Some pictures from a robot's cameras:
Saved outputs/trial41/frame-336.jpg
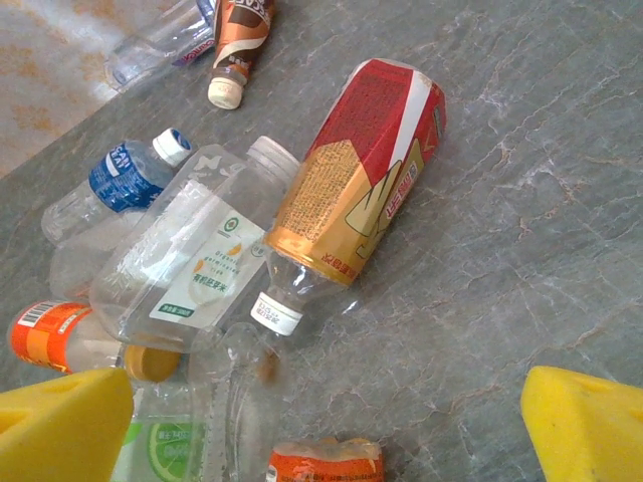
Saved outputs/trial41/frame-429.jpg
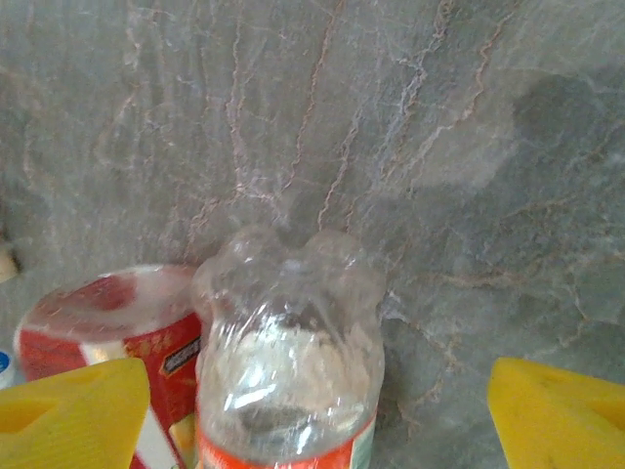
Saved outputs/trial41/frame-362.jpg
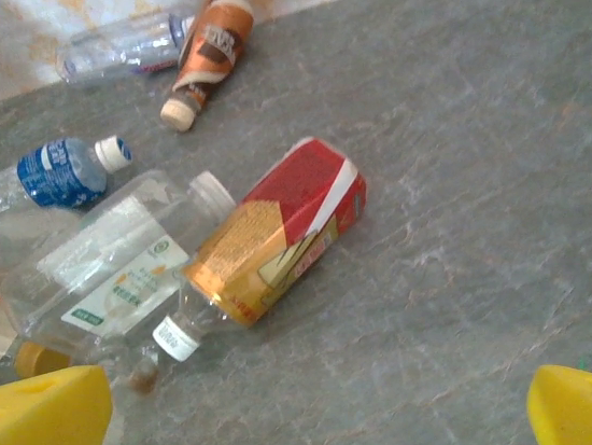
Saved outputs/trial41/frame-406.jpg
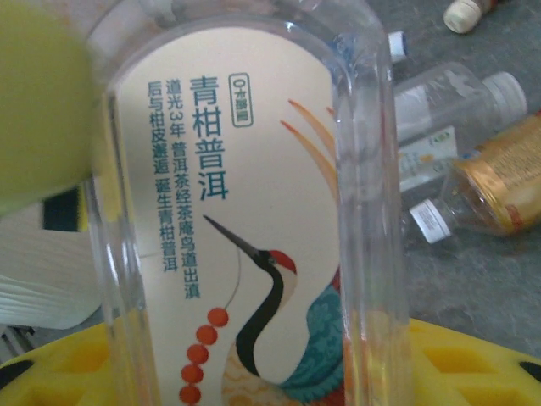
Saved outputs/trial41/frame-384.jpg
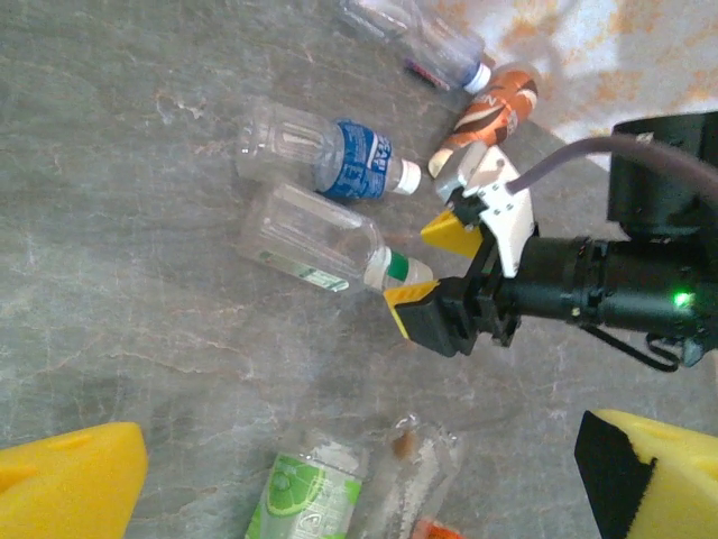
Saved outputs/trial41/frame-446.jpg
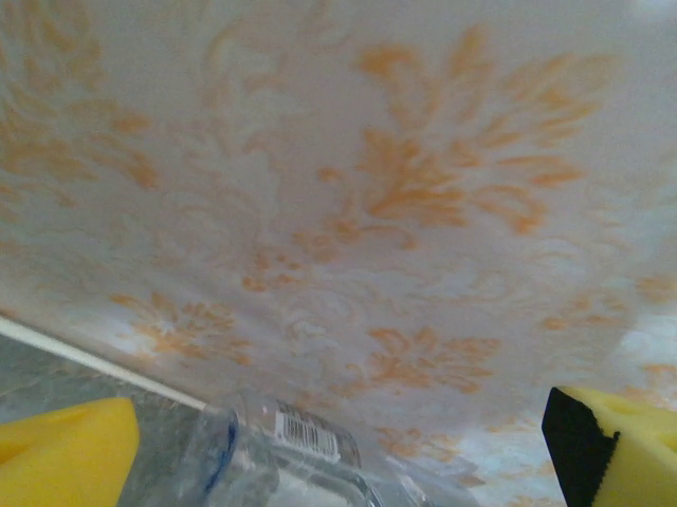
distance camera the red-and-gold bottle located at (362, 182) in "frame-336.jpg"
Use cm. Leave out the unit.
22.9
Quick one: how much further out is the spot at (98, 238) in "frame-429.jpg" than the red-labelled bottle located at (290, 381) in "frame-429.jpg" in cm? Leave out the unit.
11.9
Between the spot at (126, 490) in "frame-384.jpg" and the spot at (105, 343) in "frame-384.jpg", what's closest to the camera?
spot at (126, 490) in "frame-384.jpg"
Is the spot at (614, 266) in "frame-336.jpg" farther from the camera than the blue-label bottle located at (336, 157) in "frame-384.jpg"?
No
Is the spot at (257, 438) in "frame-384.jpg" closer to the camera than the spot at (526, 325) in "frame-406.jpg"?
No
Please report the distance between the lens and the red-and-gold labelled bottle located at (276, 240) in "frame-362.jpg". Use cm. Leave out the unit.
28.5
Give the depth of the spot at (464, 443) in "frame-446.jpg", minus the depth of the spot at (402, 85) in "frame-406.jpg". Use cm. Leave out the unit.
-4.7
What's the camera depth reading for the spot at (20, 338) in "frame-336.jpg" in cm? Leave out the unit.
32.7
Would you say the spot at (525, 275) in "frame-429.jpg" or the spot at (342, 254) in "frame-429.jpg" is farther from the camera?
spot at (342, 254) in "frame-429.jpg"
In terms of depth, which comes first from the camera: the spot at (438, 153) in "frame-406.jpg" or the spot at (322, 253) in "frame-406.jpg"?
spot at (322, 253) in "frame-406.jpg"
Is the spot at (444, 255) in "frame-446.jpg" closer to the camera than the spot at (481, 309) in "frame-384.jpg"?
Yes
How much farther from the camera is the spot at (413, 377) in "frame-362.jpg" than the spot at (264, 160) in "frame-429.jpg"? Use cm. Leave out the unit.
12.9
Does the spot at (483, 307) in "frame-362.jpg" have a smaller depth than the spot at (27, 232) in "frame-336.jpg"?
Yes
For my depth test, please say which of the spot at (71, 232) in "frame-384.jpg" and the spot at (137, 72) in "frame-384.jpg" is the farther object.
spot at (137, 72) in "frame-384.jpg"
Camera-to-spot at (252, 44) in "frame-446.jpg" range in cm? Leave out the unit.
7.6
